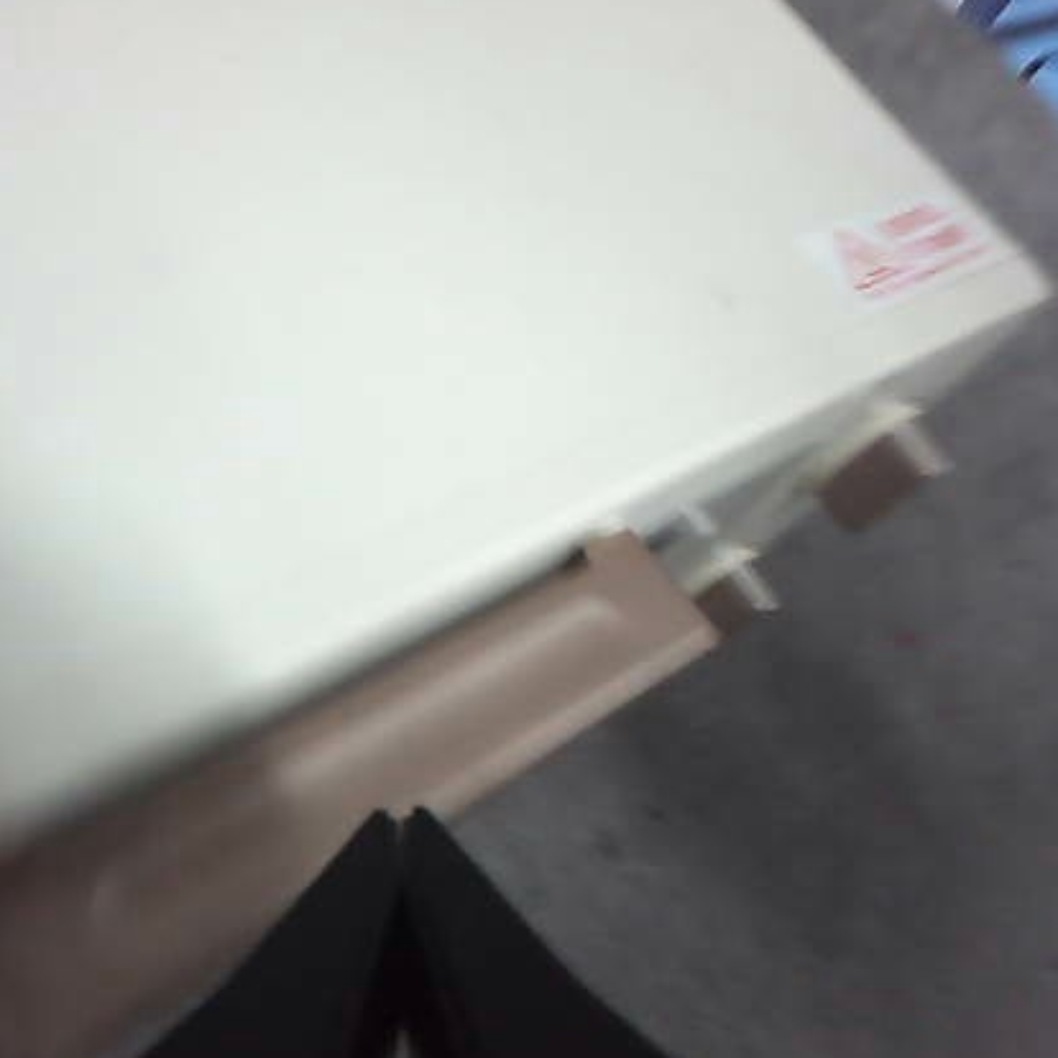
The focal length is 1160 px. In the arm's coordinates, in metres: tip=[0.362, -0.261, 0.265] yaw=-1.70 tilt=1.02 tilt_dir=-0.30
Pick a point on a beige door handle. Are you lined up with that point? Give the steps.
Beige door handle: pixel (333, 778)
Going straight down, the gripper lands at: (358, 918)
Gap right in the picture ≈ 0.000 m
Gap up in the picture ≈ 0.026 m
Picture right, in the arm's axes = (cos(yaw), sin(yaw)) = (cos(-1.70), sin(-1.70)) = (-0.129, -0.992)
Picture up, in the arm's axes = (-sin(yaw), cos(yaw)) = (0.992, -0.129)
Move = gap right × picture right + gap up × picture up = 0.000 × (-0.129, -0.992) + 0.026 × (0.992, -0.129) = (0.026, -0.003) m
New position = tip + move = (0.362, -0.261) + (0.026, -0.003) = (0.388, -0.264) m
Distance to move = √(0.026² + (-0.003)²) = 0.026 m
Lined up (within 0.02 m)? 0.026 ≥ 0.02, so no
